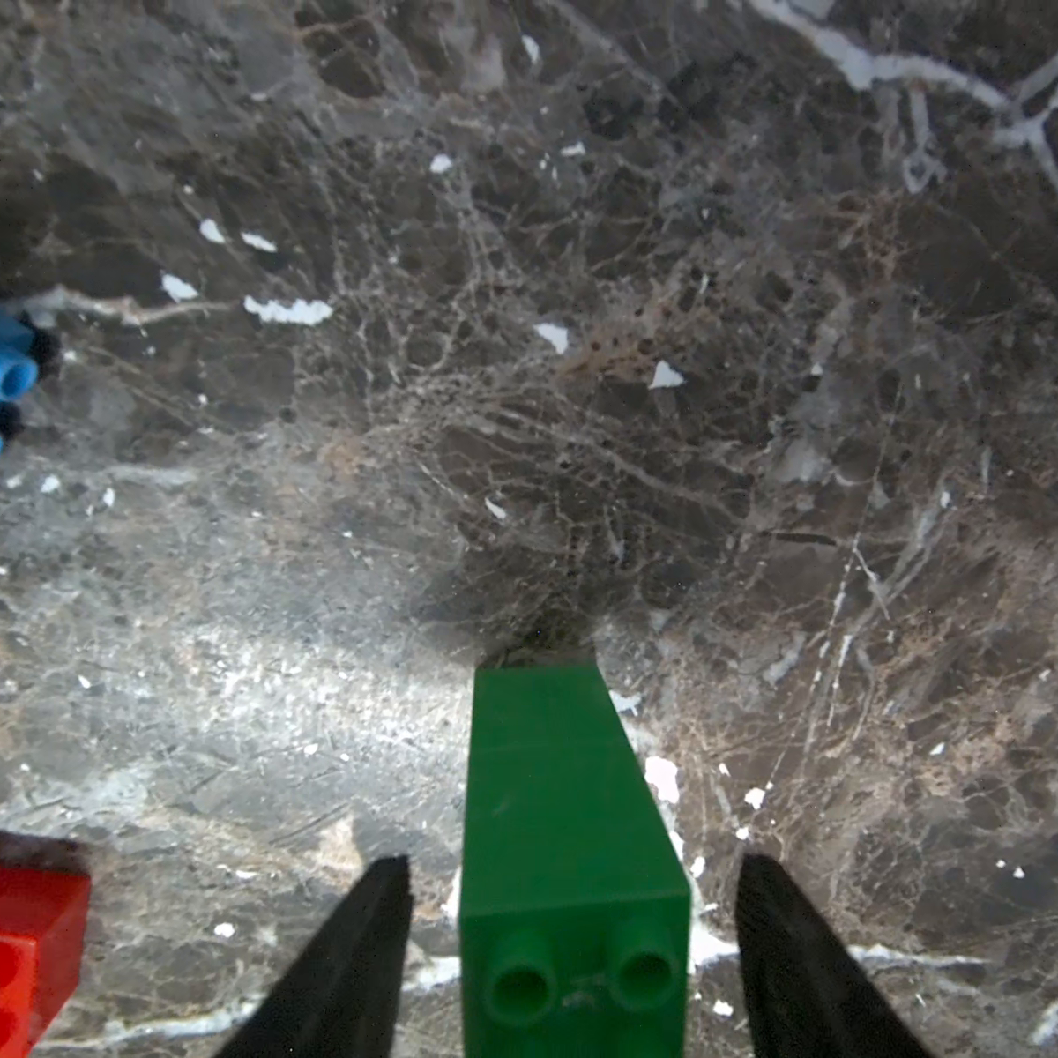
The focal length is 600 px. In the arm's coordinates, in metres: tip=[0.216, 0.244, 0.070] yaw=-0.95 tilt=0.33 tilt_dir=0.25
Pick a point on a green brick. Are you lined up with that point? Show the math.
Green brick: at (574, 887)
Where the gripper would land: (573, 883)
Gap right in the image ~ -0.002 m
Gap up in the image ~ 0.010 m
Image right, in the arm's axes = (cos(yaw), sin(yaw)) = (cos(-0.95), sin(-0.95)) = (0.582, -0.813)
Image up, in the arm's axes = (-sin(yaw), cos(yaw)) = (0.813, 0.582)
Move = gap right * image right + gap up * image up = -0.002 * (0.582, -0.813) + 0.010 * (0.813, 0.582) = (0.007, 0.007) m
New position = tip + move = (0.216, 0.244) + (0.007, 0.007) = (0.223, 0.251) m
Length of the move = sqrt(0.007**2 + 0.007**2) = 0.010 m
Lined up (within 0.02 m)? 0.010 < 0.02, so yes
